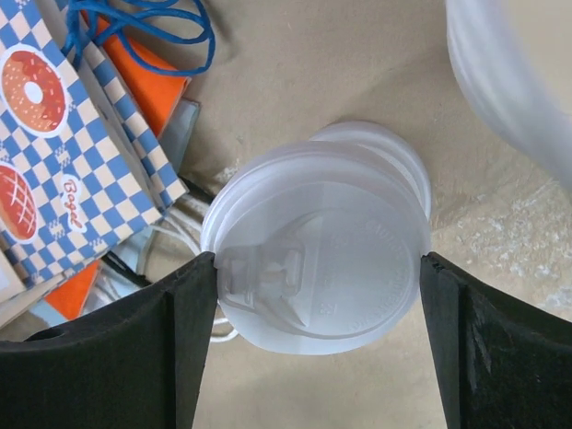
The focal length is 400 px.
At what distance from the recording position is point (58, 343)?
0.070 meters

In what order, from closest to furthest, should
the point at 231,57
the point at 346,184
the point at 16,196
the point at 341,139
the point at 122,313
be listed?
1. the point at 122,313
2. the point at 346,184
3. the point at 341,139
4. the point at 231,57
5. the point at 16,196

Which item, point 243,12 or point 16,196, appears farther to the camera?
point 16,196

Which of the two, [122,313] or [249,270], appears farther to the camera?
[249,270]

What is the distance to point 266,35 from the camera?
24.0 cm

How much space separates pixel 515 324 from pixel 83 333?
0.278 ft

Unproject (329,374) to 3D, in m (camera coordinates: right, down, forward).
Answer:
(0.032, 0.116, 0.287)

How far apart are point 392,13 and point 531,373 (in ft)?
0.671

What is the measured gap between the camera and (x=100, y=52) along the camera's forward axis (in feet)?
0.799

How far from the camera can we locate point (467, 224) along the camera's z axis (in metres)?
0.231

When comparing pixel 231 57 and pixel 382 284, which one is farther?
pixel 231 57

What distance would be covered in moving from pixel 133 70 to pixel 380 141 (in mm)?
153

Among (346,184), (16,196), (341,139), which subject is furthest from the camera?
(16,196)

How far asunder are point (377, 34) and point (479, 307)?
0.180m

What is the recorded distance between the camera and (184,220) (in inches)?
11.03

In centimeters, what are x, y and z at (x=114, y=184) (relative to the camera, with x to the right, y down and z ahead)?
(-10.0, -1.7, 24.5)

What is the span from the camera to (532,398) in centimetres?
6.5

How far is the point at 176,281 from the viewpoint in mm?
115

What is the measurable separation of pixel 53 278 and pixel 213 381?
14.0cm

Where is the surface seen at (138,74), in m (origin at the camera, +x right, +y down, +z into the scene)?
(-0.087, -0.084, 0.248)

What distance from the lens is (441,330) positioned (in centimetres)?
11.8

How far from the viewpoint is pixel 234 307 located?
0.513 feet

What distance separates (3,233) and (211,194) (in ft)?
0.487
